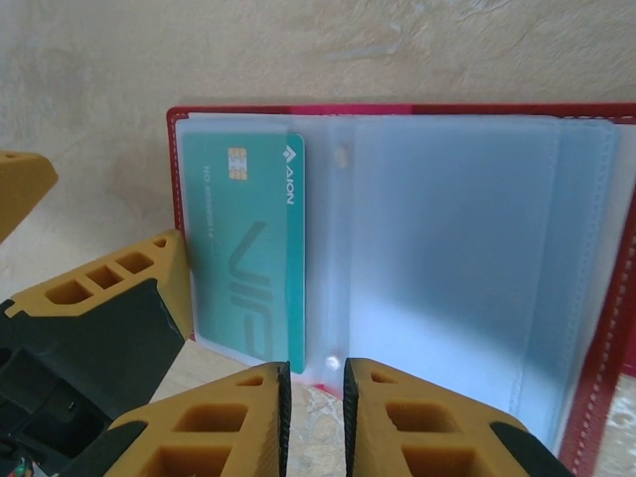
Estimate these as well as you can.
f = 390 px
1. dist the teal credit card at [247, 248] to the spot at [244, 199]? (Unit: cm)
1.8 centimetres
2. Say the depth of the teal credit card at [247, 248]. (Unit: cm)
14.2 centimetres
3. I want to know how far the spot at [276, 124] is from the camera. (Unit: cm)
12.7 centimetres
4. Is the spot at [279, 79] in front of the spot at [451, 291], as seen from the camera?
No
